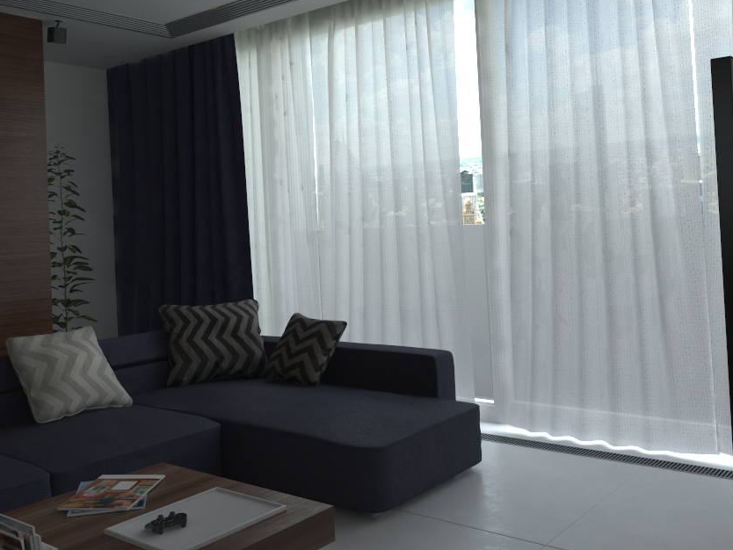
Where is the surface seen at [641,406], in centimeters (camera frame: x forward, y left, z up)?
(386, -132, -63)

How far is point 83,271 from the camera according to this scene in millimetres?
6201

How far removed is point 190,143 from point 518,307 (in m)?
2.88

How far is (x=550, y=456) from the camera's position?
3.85m

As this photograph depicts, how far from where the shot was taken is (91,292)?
6.26 meters

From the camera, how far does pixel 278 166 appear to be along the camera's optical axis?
5.36m

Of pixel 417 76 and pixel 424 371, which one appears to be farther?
pixel 417 76

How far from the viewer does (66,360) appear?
3678 mm

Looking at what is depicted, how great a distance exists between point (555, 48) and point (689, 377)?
173 centimetres

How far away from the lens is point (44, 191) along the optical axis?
4813mm

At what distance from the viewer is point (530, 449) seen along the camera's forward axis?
3979 millimetres

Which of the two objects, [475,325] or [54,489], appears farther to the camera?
[475,325]

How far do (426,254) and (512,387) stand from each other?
0.92 m

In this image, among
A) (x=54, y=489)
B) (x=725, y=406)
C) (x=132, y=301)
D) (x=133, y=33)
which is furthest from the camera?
(x=132, y=301)

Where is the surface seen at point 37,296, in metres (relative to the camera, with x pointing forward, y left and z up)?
(4.80, 2.05, -0.13)

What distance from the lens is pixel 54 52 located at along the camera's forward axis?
18.4 ft

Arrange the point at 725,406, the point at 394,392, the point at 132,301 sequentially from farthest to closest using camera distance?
1. the point at 132,301
2. the point at 394,392
3. the point at 725,406

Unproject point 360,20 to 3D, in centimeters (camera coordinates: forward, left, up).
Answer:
(473, 3, 159)

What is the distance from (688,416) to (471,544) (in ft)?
4.76

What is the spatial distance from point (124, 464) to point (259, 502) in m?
1.01

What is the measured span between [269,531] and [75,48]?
4545mm

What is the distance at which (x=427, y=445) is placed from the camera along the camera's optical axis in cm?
333

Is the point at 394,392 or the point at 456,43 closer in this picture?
the point at 394,392
